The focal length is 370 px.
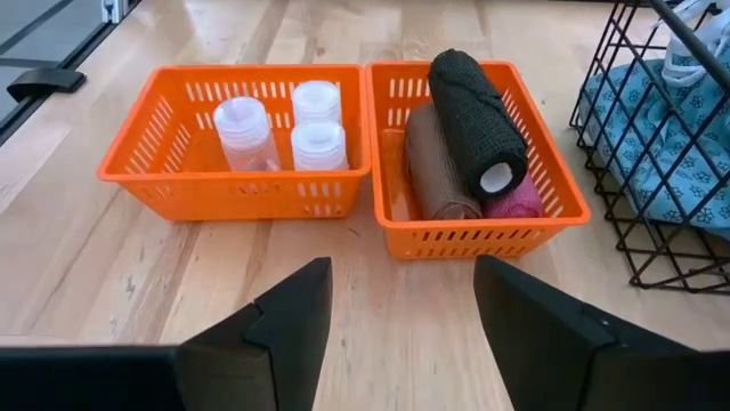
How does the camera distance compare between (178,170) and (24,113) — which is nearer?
(178,170)

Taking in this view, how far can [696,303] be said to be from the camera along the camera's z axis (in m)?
0.22

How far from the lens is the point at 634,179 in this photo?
0.774 ft

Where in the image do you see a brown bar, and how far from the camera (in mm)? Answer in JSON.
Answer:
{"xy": [437, 171], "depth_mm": 226}

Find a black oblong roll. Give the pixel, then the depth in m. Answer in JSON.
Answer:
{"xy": [473, 109], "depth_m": 0.206}

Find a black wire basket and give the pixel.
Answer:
[622, 217]

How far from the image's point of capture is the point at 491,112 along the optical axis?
0.20 metres

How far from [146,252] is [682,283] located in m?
0.34

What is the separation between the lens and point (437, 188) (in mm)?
220

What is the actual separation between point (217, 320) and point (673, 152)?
0.32 m

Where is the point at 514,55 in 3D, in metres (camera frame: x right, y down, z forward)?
(0.161, -0.165, 0.395)

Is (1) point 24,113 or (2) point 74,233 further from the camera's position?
(1) point 24,113

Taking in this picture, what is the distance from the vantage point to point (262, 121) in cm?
22.9

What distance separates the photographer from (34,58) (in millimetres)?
374

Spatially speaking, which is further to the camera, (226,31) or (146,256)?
(226,31)

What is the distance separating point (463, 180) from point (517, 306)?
0.13m

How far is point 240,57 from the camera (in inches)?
15.03

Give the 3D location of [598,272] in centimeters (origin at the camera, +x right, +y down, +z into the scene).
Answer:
(14.9, 4.1, 23.4)

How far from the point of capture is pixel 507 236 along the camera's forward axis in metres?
0.20

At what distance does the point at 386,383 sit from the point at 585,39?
0.44 meters
